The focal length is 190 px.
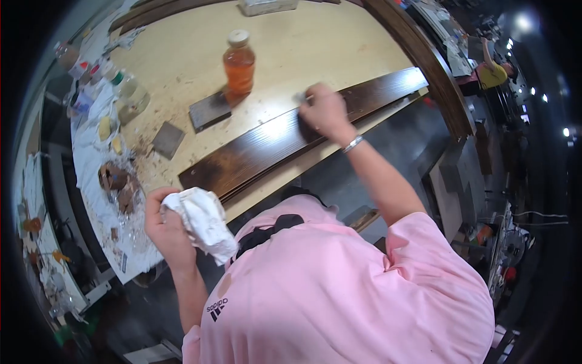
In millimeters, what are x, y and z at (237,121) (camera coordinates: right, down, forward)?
(-148, -162, 438)

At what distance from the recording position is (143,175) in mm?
363

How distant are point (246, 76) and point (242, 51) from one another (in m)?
0.071

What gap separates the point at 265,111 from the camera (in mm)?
456

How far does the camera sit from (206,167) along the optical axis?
1.099ft

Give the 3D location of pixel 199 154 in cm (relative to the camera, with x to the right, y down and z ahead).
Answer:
(-23.5, -7.7, 41.0)

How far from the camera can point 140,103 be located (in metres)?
0.340

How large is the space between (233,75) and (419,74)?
2.252ft

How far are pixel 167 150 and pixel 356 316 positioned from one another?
19.09 inches

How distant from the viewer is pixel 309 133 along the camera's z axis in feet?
1.313

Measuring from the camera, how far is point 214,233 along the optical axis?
19.9 cm

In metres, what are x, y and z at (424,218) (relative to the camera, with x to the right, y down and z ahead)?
(0.208, 0.053, 0.245)

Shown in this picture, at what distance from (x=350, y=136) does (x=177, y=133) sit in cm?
39.7

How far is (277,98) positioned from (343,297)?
0.474 m

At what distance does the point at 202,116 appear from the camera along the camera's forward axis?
0.390 m

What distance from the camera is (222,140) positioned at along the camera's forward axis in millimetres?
428

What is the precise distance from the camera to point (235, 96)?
16.74 inches

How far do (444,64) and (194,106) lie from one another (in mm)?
1009
